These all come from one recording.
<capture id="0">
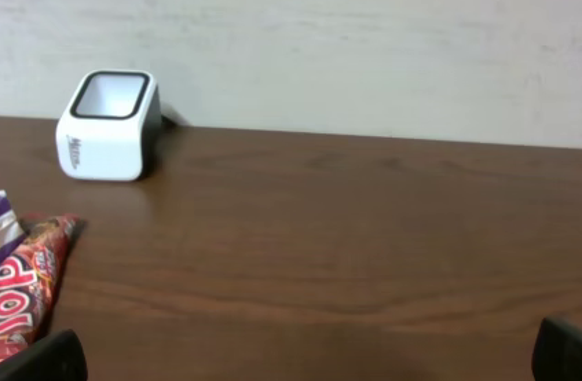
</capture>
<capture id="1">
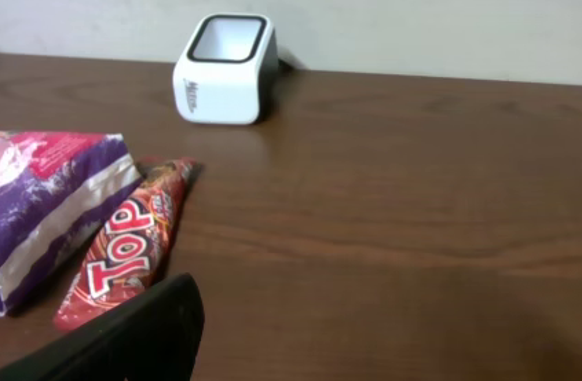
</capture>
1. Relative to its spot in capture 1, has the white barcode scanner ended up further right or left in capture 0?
left
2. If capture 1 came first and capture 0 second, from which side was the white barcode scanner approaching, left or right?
right
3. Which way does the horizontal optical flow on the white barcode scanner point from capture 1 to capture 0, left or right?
left
